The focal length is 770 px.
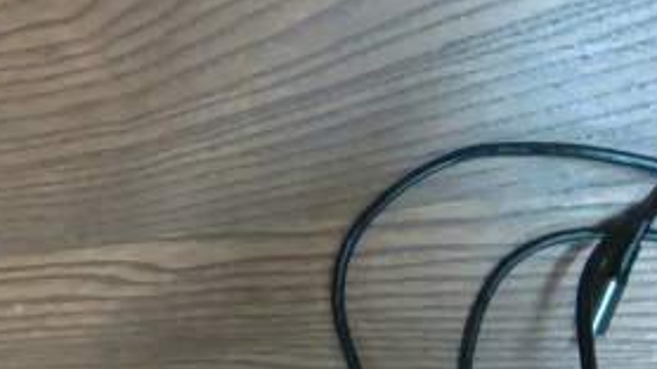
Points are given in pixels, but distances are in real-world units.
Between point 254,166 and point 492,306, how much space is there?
4.27 inches

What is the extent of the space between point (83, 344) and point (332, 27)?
0.170m

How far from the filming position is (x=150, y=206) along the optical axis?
0.318 m

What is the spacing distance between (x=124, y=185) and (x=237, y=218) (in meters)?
0.051

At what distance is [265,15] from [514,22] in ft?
0.311

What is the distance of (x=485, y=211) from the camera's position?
0.298 meters

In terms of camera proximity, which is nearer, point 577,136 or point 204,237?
point 577,136

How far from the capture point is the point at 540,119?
0.294 m

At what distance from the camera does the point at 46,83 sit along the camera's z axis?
324 millimetres

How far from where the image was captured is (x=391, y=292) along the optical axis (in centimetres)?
30.4

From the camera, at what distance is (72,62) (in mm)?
322

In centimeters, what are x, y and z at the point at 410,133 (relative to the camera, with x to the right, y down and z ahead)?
(3.1, -1.9, 30.1)

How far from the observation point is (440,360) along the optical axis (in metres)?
0.301

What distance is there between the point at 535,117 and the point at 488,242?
0.050 metres

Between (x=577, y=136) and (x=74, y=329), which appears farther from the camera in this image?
(x=74, y=329)

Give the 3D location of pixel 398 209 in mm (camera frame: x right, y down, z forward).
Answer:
(26, 10, 303)

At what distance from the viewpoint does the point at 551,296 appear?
29.5 cm

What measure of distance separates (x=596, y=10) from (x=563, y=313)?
0.112 metres

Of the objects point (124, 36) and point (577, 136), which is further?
point (124, 36)

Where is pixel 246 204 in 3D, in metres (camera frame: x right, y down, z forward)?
(-0.034, 0.008, 0.312)

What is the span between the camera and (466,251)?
0.981 ft
